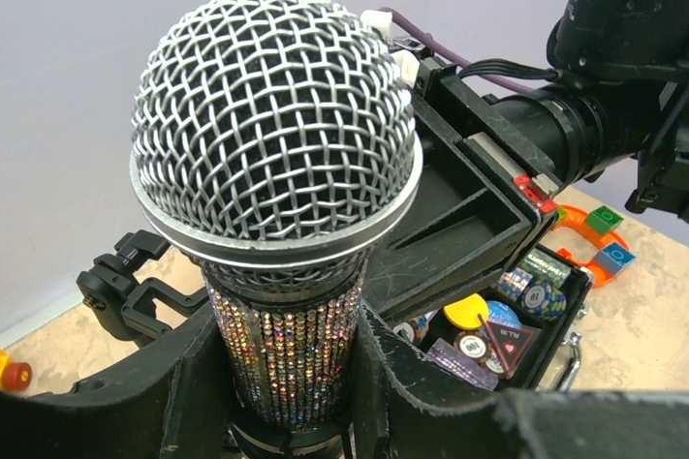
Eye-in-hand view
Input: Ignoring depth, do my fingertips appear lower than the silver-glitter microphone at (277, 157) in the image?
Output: Yes.
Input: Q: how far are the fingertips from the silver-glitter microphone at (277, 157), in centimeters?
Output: About 9.5 cm.
